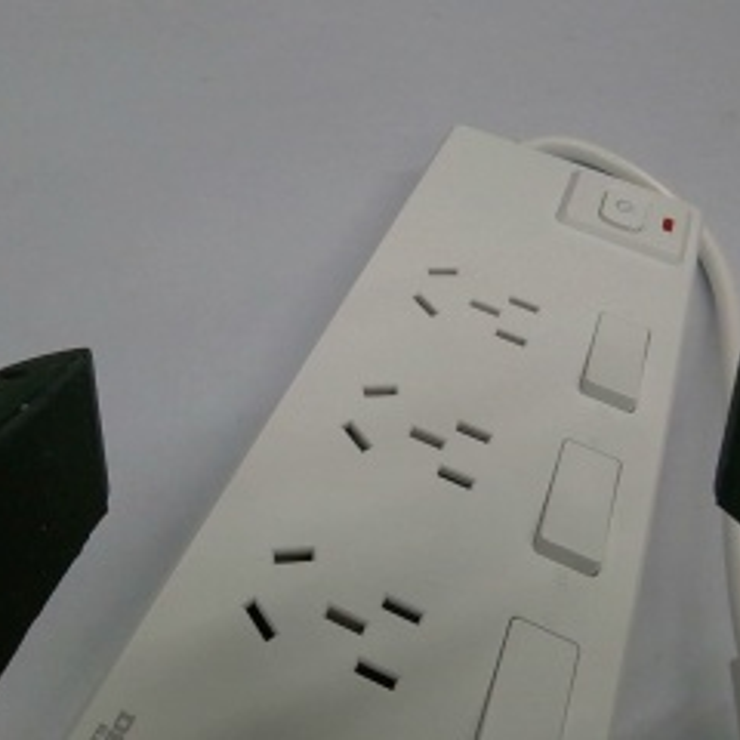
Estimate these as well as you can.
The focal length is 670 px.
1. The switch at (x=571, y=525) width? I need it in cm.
It measures about 1.4 centimetres.
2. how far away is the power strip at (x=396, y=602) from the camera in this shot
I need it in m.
Around 0.129 metres.
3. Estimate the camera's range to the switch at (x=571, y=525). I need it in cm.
Maybe 14.2 centimetres.
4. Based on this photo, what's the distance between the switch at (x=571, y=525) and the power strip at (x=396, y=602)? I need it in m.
Approximately 0.042 metres.
